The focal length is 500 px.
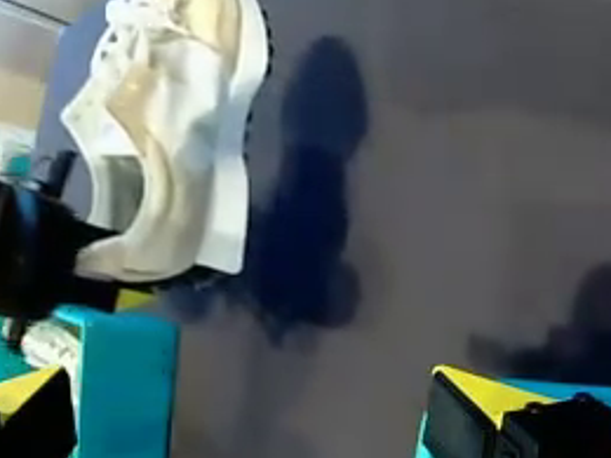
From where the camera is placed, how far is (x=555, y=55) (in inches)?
14.99

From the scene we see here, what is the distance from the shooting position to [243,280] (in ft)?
1.875

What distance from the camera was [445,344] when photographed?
1.360ft

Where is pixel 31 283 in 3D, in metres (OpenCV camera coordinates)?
(-0.130, 0.028, 0.211)

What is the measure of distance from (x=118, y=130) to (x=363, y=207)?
0.260 metres

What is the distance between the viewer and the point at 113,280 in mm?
330

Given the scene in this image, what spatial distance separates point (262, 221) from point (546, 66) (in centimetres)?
34.8

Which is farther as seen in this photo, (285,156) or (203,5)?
(285,156)

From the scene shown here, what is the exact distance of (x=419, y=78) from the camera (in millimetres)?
465

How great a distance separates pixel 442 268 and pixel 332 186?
15.1 cm

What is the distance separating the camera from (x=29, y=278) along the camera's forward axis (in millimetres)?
210

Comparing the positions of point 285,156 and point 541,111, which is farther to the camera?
point 285,156

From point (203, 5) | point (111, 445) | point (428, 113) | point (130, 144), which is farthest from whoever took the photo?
point (111, 445)

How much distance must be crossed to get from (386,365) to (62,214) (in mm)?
322

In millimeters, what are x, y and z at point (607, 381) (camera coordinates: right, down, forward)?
(236, 122, 322)

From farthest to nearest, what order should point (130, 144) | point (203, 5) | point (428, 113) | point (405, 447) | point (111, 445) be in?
1. point (111, 445)
2. point (428, 113)
3. point (405, 447)
4. point (203, 5)
5. point (130, 144)

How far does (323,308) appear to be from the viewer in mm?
500

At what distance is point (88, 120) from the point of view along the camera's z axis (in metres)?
0.321

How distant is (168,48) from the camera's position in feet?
1.053

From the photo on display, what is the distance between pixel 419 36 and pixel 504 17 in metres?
0.093

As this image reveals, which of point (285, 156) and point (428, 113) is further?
point (285, 156)

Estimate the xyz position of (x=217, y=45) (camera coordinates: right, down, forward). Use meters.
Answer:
(-0.062, -0.131, 0.336)

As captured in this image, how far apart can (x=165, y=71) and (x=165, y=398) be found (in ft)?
1.481
